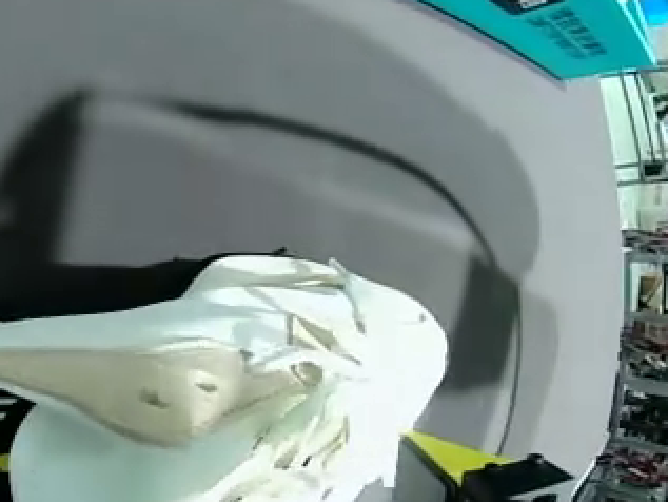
Along the viewing axis, the surface at x=582, y=446 lies beyond the surface at x=403, y=374 by 41.5 cm.
Along the camera's viewing axis, the surface at x=599, y=233 is 57.7 cm out.
The distance from the camera to the surface at x=525, y=336 minus the distance to the surface at x=175, y=230 comes out to 21.3 cm.
The surface at x=13, y=163 sits 13.8 cm from the camera.
